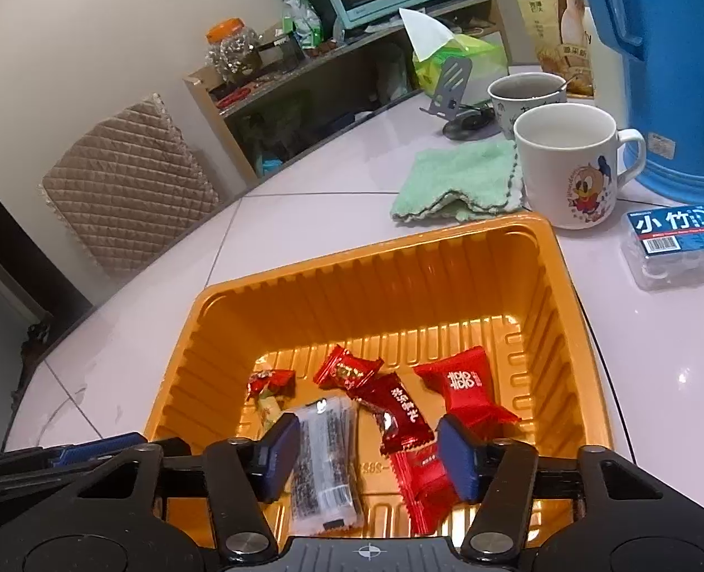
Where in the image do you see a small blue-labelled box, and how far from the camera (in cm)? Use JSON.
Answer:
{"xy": [677, 239], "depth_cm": 22.5}

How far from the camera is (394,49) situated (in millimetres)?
1076

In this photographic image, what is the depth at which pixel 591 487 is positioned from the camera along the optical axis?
0.06 meters

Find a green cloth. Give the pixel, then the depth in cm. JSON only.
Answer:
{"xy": [454, 184], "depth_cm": 36.8}

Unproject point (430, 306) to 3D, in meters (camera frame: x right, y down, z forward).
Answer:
(0.055, 0.014, 0.288)

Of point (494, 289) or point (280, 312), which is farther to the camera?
point (280, 312)

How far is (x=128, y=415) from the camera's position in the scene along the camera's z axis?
369mm

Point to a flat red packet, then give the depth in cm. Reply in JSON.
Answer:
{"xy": [424, 479], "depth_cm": 19.7}

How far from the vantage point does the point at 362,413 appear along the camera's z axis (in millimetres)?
268

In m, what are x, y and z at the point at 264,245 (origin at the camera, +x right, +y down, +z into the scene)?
(-0.101, -0.048, 0.477)

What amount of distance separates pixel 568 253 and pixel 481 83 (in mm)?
297

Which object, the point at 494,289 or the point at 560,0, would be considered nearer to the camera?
the point at 494,289

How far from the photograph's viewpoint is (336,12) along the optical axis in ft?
3.12

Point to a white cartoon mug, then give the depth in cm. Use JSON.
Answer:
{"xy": [571, 161], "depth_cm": 25.6}

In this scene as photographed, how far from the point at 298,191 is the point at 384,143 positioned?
135 millimetres

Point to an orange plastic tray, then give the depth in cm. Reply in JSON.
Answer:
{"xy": [566, 295], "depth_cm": 19.5}

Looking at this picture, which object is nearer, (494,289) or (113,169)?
(494,289)

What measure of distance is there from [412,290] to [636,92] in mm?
263

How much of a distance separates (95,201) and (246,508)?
1203 mm

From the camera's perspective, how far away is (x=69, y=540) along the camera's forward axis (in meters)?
0.04

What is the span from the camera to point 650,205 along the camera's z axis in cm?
29.4

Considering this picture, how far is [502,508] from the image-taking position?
0.06 metres
